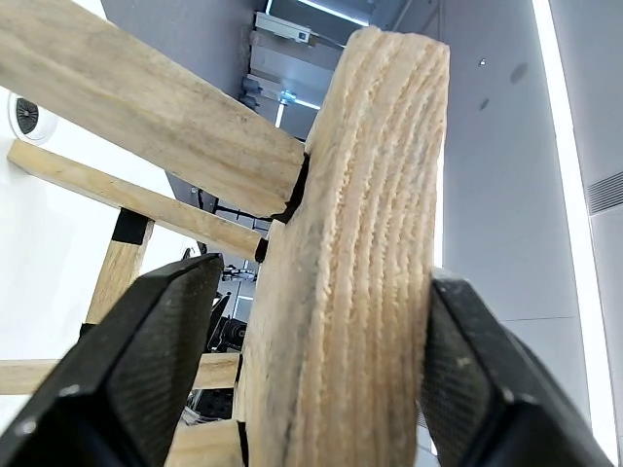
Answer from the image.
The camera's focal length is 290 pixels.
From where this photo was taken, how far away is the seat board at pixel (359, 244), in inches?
2.6 in

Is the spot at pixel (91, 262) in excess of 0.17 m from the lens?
yes

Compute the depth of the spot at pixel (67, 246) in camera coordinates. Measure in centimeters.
33.0 cm

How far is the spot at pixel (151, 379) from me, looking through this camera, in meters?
0.061 m

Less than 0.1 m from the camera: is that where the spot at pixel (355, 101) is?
yes

